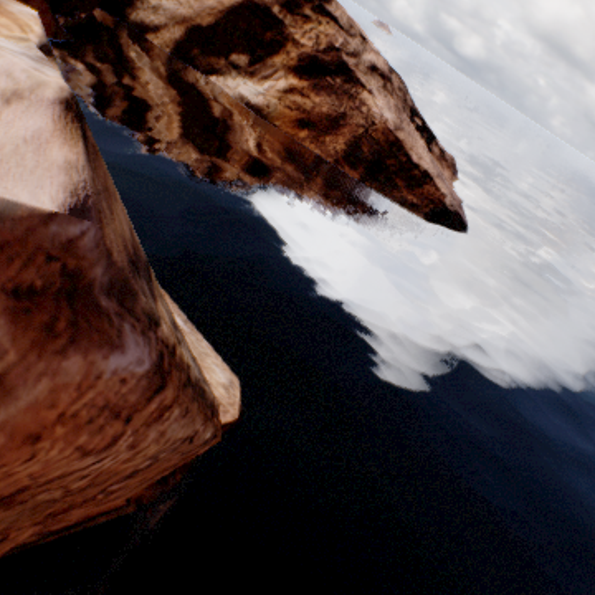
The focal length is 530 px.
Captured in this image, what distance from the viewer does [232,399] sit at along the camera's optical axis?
448 inches

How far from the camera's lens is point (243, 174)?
1047 inches

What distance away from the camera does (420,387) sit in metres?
19.3

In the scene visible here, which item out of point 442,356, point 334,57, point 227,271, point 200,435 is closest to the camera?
point 200,435

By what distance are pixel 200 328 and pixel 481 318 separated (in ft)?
54.4

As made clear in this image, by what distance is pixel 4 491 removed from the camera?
5204 millimetres

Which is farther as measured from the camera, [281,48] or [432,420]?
[281,48]

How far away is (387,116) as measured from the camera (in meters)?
35.4

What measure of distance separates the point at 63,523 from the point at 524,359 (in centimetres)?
2329

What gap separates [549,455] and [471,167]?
5015 cm

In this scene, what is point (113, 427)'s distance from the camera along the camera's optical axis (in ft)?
18.4

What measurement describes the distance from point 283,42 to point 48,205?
1398 inches

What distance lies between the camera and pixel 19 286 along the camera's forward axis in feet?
14.2

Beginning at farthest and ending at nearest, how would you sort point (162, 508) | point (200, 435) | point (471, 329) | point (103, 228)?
1. point (471, 329)
2. point (162, 508)
3. point (200, 435)
4. point (103, 228)

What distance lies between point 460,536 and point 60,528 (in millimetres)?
10821

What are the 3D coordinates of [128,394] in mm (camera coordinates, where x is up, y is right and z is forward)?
(-919, -1611, 5546)

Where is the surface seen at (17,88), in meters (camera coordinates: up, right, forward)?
(1.83, -2.38, 4.81)

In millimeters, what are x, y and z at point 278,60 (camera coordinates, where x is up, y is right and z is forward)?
(16364, -1156, 35646)

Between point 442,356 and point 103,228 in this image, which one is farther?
point 442,356

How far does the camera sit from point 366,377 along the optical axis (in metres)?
18.2

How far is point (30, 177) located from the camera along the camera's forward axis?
4367mm

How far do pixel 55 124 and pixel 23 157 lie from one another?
55cm
